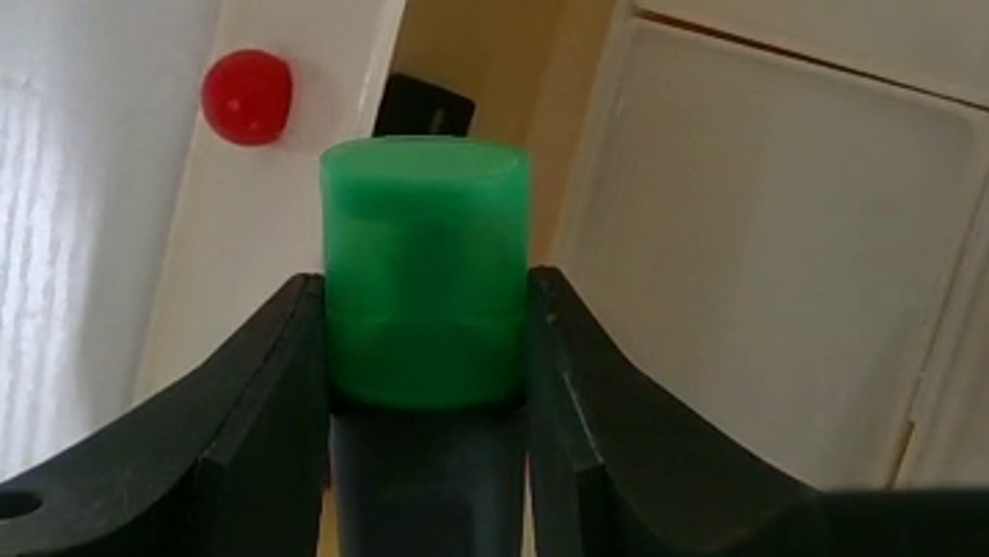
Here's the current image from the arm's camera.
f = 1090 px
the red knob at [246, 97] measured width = 0.02 m.
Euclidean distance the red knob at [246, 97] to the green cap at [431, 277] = 0.09 m.
